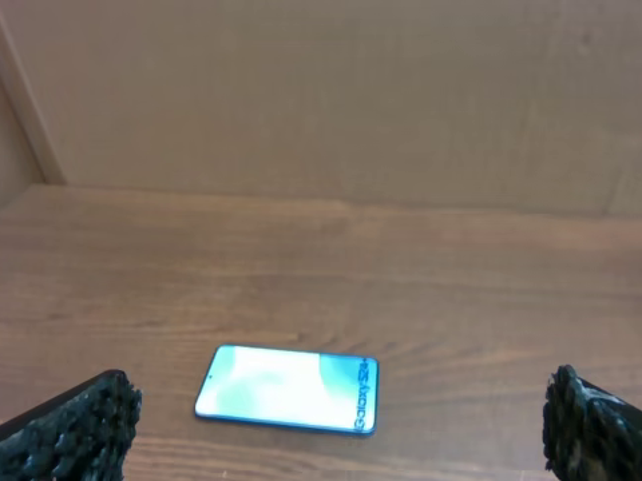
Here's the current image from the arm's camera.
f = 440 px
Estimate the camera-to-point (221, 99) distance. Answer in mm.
574

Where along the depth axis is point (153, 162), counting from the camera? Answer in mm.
648

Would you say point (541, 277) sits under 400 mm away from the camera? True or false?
false

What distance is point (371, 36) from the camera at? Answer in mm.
497

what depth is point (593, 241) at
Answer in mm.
550

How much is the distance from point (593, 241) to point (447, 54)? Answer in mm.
309

